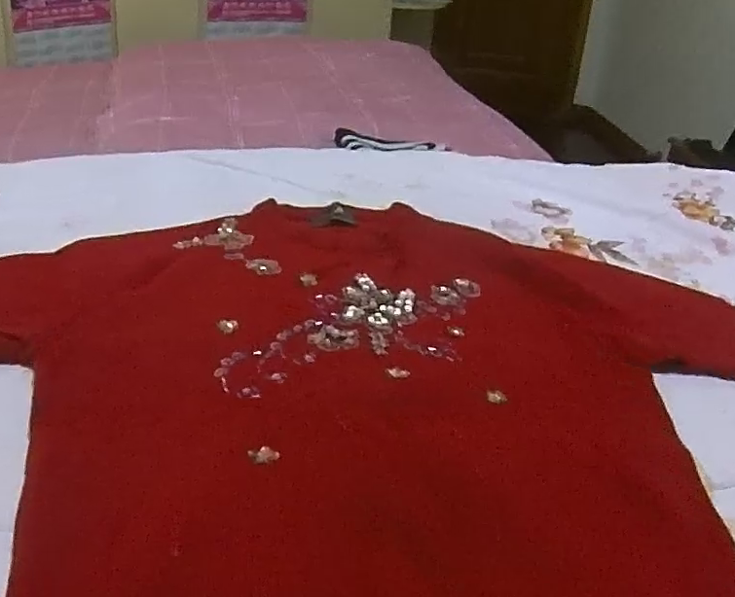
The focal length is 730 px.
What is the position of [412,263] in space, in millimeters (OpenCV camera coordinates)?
(37, -29, 594)

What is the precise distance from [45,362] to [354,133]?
1150 millimetres

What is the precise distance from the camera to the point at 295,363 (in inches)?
18.70

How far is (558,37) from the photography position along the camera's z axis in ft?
11.745

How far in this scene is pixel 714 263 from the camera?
728 mm

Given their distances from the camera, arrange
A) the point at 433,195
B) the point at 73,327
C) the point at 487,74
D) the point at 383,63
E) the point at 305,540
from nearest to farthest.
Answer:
the point at 305,540 → the point at 73,327 → the point at 433,195 → the point at 383,63 → the point at 487,74

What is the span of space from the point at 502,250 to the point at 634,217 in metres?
0.255

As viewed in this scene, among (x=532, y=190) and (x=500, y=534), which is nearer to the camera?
(x=500, y=534)

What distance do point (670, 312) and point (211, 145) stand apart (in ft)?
3.359

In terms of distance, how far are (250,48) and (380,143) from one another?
0.873 meters

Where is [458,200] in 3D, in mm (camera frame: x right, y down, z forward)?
(94, -102, 744)

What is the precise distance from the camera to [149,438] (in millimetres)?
399

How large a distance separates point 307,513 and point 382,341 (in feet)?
0.543

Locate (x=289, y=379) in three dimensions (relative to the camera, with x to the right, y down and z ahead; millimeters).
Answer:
(-49, 52, 459)

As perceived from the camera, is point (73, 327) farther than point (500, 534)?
Yes

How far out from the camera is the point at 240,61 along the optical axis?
198.6cm

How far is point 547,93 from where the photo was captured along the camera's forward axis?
3.744 metres

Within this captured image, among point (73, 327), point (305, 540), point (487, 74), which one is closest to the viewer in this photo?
point (305, 540)

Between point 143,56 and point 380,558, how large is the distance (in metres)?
2.027

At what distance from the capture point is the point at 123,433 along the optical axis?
399 mm

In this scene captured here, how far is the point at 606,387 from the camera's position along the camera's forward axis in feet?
1.648

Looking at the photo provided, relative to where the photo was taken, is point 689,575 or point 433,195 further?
point 433,195

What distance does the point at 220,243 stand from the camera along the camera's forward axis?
604mm
